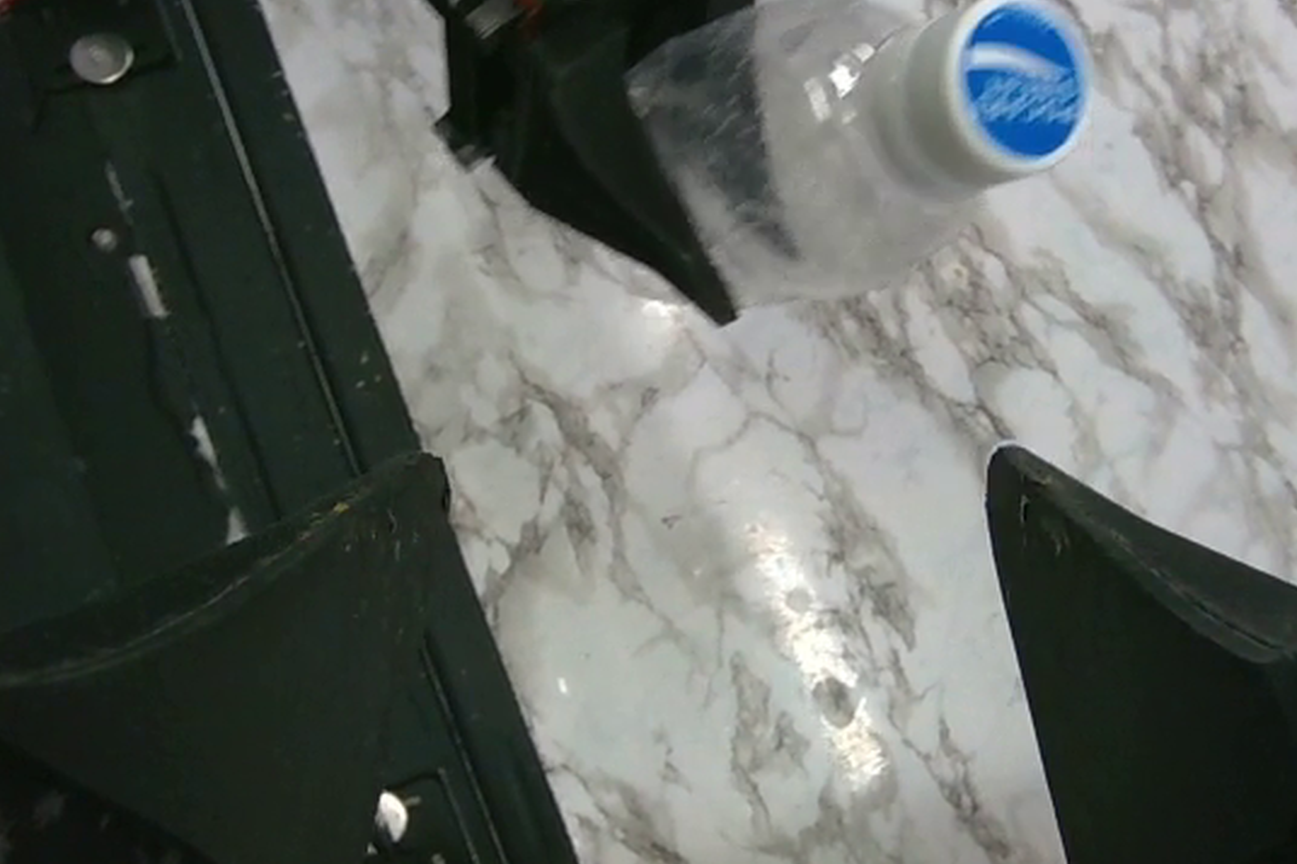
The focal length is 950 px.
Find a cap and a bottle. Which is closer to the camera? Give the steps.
Cap: pixel (983, 85), depth: about 14.5 cm
Bottle: pixel (828, 131), depth: about 17.1 cm
Compare the depths: 14.5 < 17.1
Answer: cap
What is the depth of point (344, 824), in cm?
11.1
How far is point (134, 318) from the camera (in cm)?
49.7
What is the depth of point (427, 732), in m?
0.490
